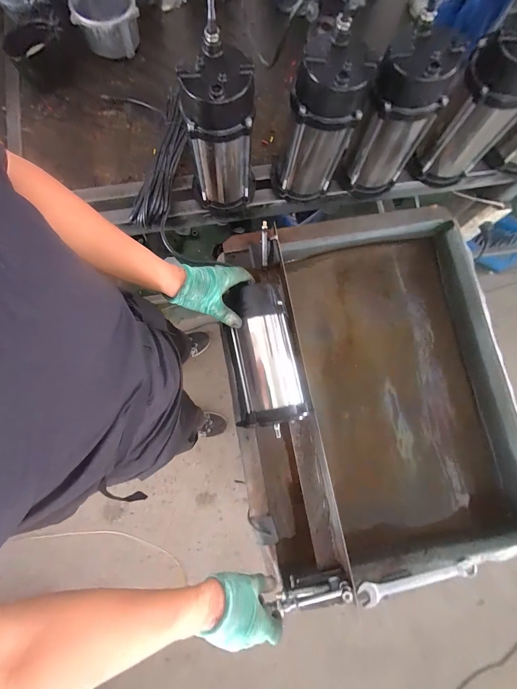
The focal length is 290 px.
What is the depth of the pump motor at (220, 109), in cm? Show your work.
Edge pixels: (213, 32), (224, 209)
Real size ≈ 33.6 cm
Apparent size = √((224 - 213)² + (209 - 32)²) = 177 px
Distance = focal length × real size / apparent size = 290 × 33.6 / 177 = 55.1 cm
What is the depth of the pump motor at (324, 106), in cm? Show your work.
Edge pixels: (347, 35), (296, 200)
Real size ≈ 33.6 cm
Apparent size = √((347 - 296)² + (200 - 35)²) = 173 px
Distance = focal length × real size / apparent size = 290 × 33.6 / 173 = 56.3 cm
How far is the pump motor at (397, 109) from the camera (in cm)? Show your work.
Edge pixels: (443, 28), (354, 194)
Real size ≈ 37.1 cm
Apparent size = √((443 - 354)² + (194 - 28)²) = 188 px
Distance = focal length × real size / apparent size = 290 × 37.1 / 188 = 57.2 cm
